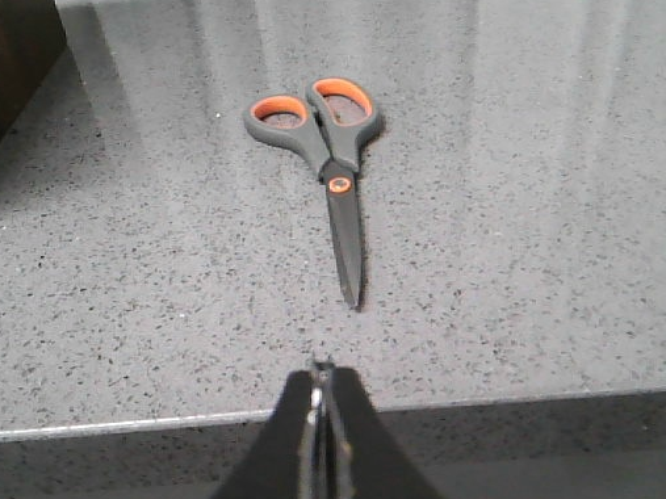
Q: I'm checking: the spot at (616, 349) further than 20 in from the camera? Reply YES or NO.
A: NO
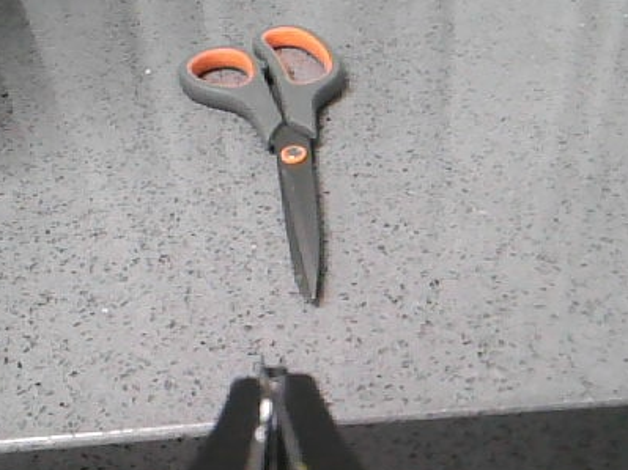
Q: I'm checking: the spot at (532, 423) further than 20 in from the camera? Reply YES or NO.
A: NO
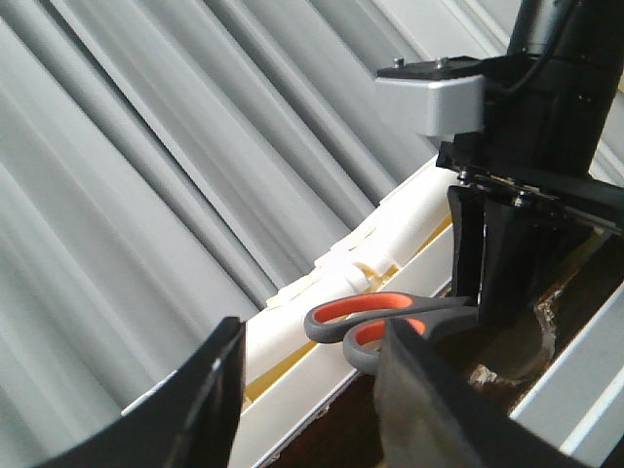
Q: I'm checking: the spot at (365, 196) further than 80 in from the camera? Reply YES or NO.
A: NO
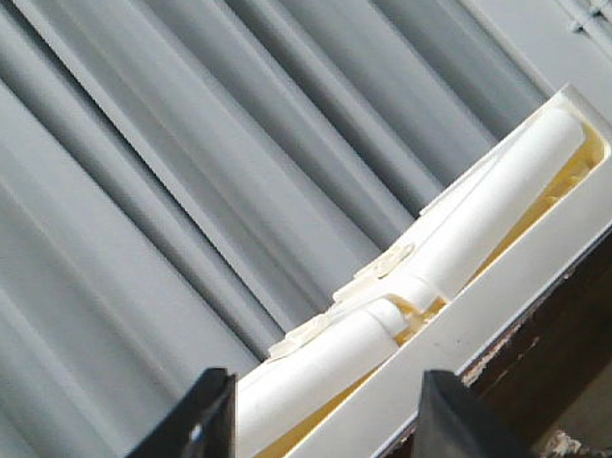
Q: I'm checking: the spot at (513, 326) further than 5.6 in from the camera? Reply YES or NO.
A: YES
